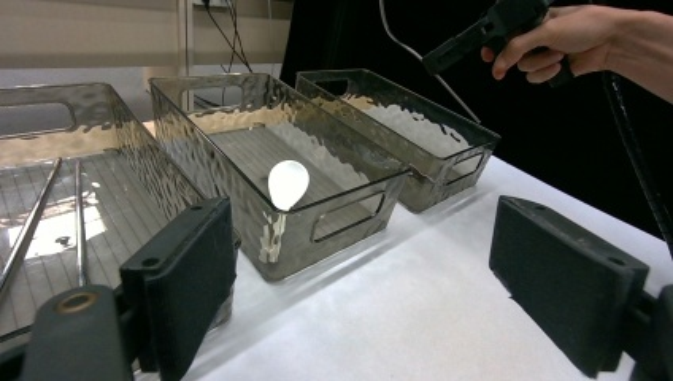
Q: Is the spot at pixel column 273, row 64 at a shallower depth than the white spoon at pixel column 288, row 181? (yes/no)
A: No.
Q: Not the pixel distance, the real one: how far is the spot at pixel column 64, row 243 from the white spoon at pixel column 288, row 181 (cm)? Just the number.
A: 19.5
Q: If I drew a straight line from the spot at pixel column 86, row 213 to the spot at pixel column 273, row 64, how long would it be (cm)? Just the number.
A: 167.5
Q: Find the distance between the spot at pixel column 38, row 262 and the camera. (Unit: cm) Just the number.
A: 24.6
